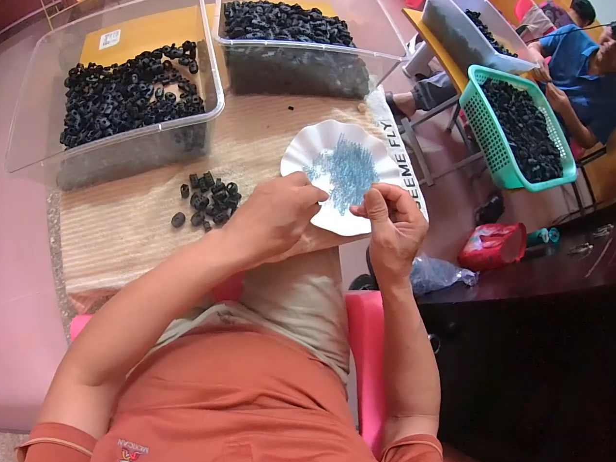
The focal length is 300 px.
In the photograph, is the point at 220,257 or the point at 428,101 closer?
the point at 220,257

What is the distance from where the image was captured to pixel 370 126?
0.507 meters

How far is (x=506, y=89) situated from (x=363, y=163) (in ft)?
1.714

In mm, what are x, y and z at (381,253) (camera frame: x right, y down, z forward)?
(86, 25, 340)

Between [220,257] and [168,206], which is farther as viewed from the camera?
[168,206]

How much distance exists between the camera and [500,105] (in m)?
0.562

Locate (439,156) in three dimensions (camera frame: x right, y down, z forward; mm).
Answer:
(569, -312, 1155)

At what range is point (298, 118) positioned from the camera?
476 mm

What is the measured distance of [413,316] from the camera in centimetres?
35.5

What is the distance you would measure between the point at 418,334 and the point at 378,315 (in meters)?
0.081

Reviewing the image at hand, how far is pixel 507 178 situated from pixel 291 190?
1.617ft

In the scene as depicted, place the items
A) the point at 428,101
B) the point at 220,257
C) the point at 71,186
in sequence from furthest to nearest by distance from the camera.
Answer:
the point at 428,101
the point at 71,186
the point at 220,257

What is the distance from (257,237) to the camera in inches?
11.83

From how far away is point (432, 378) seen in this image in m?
0.358

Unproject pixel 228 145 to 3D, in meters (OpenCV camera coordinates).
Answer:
(-0.119, -0.132, 0.435)

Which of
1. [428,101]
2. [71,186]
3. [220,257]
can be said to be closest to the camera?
[220,257]

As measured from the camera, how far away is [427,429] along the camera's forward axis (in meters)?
0.314

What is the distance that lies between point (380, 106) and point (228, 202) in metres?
0.343

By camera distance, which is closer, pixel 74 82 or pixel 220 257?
pixel 220 257

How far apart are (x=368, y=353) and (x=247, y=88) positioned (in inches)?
18.28

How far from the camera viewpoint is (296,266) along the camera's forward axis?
1.542 ft

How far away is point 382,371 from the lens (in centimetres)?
40.6

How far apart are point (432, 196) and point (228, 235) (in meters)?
1.037
